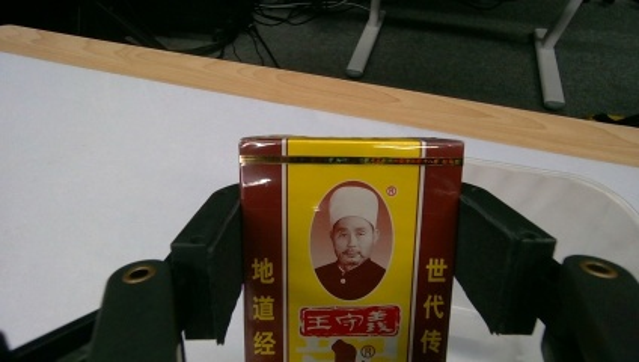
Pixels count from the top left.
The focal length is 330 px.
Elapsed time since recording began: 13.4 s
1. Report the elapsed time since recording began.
13.4 s
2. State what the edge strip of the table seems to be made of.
The table's edge strip seems to be made of wood or a wood-look material.
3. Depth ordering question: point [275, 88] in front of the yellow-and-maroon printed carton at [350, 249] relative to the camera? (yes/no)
No.
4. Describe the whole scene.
Two dark gripper fingers are on either side of a printed box with a portrait and Chinese characters on its front. Behind it are a whitish translucent tray and a white surface with a tan edge. Beyond that, grey metal legs and dark cables can be seen on the floor.
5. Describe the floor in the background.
The floor is dark grey and looks like carpet.
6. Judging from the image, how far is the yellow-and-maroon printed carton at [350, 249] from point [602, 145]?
345 mm.
